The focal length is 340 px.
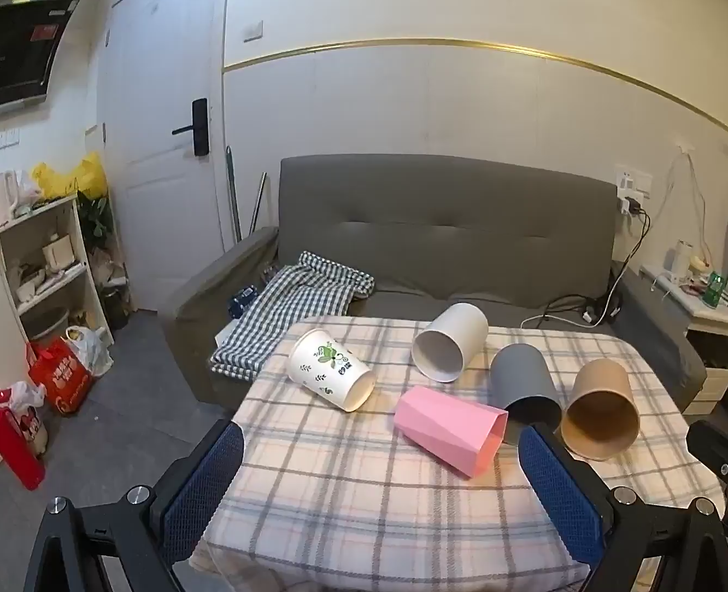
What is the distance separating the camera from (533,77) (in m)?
0.843

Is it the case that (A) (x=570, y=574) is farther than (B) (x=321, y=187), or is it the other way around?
(B) (x=321, y=187)

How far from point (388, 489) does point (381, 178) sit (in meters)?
0.940

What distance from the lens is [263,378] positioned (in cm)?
40.6

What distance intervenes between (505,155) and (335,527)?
1121 mm

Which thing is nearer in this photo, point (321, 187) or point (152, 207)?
point (321, 187)

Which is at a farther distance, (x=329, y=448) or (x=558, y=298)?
(x=558, y=298)

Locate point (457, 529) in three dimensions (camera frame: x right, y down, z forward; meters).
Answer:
(0.075, 0.188, 0.218)

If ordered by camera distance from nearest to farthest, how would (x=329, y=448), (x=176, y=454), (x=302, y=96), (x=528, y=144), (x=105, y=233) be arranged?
(x=329, y=448) → (x=176, y=454) → (x=528, y=144) → (x=302, y=96) → (x=105, y=233)

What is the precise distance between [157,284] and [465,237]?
5.158 feet

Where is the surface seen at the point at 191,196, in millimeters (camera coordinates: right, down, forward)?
(-776, -462, 1327)

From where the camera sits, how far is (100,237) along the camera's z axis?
53.92 inches

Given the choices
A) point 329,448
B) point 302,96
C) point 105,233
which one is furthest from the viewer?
point 105,233

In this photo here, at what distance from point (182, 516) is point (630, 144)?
4.540ft

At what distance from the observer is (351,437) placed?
32.1 centimetres

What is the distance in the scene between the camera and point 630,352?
16.92 inches

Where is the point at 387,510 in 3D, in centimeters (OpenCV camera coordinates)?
(1.8, 17.9, 24.2)

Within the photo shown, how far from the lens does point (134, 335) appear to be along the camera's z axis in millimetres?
1492

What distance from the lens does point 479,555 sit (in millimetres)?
193

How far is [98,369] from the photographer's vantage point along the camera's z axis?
45.69 inches

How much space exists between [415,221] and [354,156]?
29.4 centimetres

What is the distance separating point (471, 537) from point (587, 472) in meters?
0.207

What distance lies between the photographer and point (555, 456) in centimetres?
7.5
